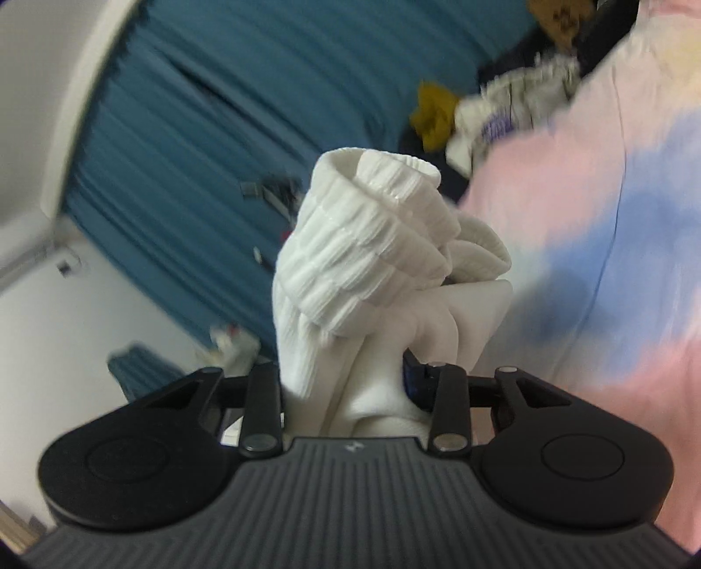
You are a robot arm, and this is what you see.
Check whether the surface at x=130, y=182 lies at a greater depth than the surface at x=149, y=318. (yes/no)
no
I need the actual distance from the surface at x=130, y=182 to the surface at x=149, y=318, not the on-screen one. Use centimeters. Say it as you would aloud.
ninety-four centimetres
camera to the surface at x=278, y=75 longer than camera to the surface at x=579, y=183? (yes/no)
yes
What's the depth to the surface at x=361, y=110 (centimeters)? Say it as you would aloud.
one hundred thirty-eight centimetres
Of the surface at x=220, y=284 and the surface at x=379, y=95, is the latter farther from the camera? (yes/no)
no
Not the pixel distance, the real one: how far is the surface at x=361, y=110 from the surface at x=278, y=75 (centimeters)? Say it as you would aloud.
forty-four centimetres
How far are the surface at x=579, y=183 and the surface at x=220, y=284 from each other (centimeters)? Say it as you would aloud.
one hundred ninety-four centimetres
